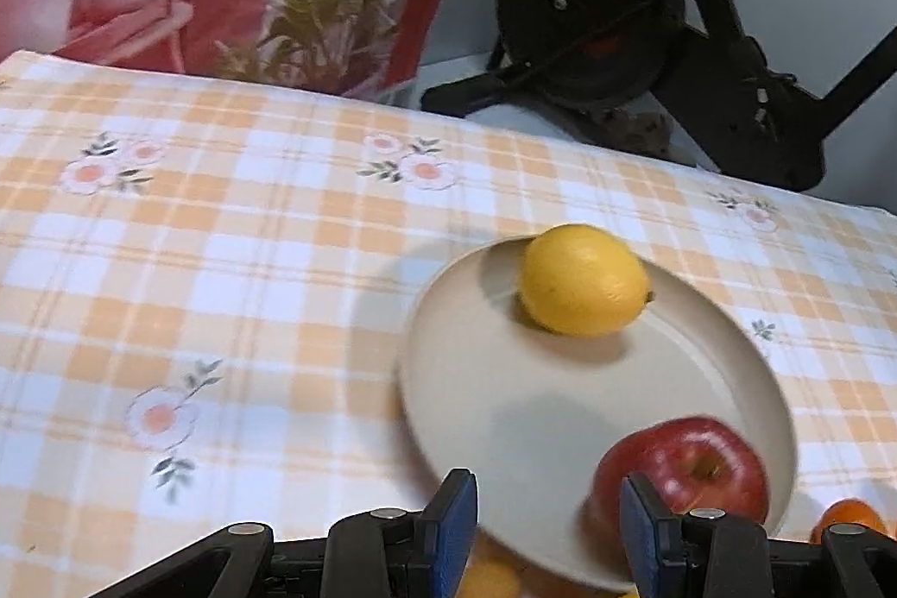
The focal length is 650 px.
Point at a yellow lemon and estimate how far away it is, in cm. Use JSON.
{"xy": [584, 284], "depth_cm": 29.8}
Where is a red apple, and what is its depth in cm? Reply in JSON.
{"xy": [695, 459], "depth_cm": 23.1}
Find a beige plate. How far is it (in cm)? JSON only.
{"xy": [522, 405], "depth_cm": 29.5}
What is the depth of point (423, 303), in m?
0.284
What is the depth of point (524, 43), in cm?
140.4
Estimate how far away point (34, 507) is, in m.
0.184
